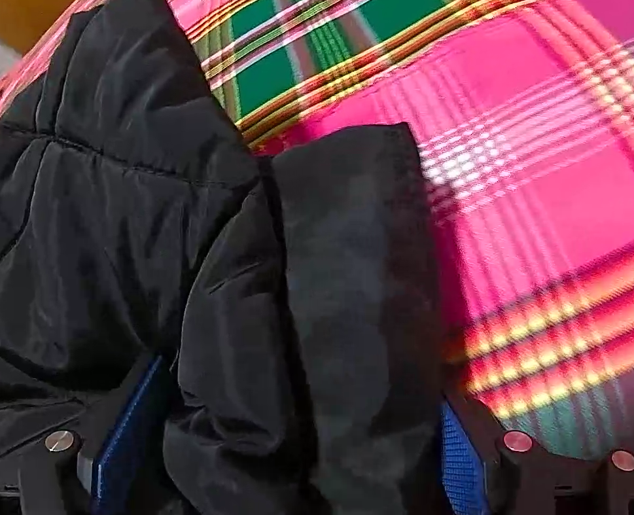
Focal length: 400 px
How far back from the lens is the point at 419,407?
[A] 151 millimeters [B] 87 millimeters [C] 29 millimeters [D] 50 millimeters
B
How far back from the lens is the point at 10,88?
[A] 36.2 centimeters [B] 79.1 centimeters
B
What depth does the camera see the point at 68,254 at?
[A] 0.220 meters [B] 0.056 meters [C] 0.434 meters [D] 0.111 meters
D
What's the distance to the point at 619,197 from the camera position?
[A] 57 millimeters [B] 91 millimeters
B
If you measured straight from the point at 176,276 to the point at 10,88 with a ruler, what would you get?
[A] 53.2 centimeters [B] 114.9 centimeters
B
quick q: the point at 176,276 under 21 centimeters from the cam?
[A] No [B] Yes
B
